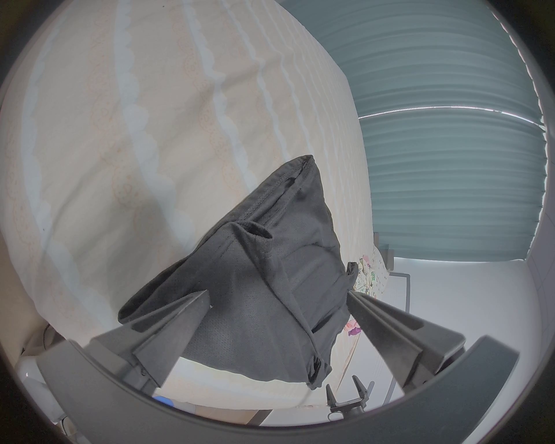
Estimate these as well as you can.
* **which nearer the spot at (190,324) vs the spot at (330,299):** the spot at (190,324)
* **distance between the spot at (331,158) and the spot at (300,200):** 20.9 centimeters
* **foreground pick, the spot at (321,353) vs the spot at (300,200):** the spot at (300,200)
